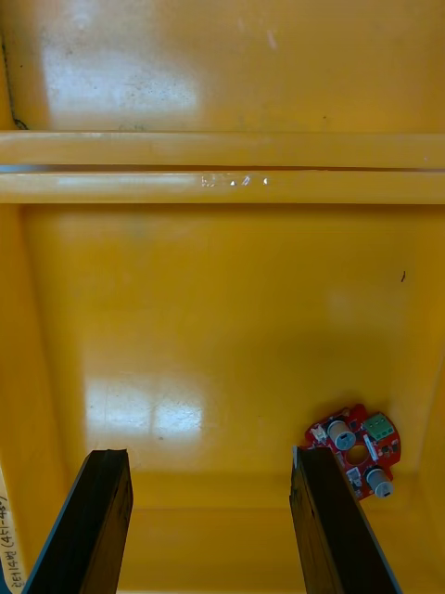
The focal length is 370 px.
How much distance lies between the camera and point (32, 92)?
0.731 feet

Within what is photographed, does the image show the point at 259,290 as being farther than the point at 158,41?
Yes

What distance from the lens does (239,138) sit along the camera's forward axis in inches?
6.59

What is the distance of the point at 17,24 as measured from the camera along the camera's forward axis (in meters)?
0.212

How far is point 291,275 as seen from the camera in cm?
25.4

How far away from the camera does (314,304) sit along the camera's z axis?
0.261 m

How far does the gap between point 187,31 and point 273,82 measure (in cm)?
5.8

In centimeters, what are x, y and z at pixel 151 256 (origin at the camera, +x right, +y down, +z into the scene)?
(-4.3, -2.2, 25.2)

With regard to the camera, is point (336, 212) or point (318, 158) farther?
point (336, 212)

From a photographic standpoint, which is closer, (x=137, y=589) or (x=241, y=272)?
(x=241, y=272)

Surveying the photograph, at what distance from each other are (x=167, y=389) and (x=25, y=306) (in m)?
0.120

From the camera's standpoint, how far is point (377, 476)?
290mm

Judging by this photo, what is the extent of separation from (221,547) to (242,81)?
34.7cm

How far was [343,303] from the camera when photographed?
26.0cm

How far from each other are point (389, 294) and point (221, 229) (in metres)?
0.128

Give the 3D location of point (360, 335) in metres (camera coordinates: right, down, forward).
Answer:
(0.108, 0.035, 0.267)

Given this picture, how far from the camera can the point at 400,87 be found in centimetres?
21.7
